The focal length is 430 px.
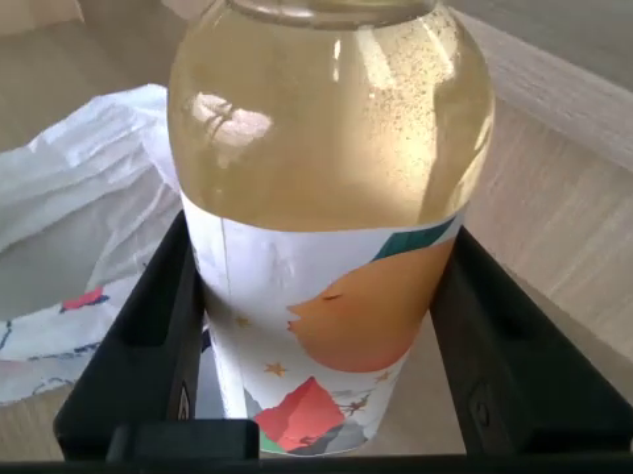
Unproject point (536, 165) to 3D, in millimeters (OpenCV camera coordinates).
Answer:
(180, -59, 372)

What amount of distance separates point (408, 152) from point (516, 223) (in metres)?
0.369

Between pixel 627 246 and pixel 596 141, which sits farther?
pixel 627 246

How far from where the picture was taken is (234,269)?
0.084 m

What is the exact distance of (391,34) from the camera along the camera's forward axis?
0.072 m

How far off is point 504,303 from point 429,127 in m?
0.040

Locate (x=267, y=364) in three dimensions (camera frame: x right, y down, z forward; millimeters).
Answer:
(-12, 31, 105)

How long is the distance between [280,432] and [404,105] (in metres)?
0.101

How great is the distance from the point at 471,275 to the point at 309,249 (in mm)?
39

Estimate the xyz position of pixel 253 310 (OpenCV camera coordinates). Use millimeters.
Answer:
(-14, 16, 91)

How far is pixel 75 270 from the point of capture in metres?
0.380

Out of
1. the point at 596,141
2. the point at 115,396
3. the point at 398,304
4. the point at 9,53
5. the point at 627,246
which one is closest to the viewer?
the point at 115,396

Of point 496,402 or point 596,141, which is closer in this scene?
point 496,402

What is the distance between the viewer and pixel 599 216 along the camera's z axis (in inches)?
13.82

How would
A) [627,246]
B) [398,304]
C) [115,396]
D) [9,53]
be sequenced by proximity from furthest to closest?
[9,53], [627,246], [398,304], [115,396]

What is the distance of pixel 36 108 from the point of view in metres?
0.524

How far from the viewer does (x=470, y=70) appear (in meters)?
0.079

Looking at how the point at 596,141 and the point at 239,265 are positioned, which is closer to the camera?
the point at 239,265

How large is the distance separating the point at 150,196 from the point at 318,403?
0.382m

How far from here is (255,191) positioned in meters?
0.074

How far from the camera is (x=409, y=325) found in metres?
0.106

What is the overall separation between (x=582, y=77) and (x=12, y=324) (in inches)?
12.87

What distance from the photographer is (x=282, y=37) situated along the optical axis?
7.1cm
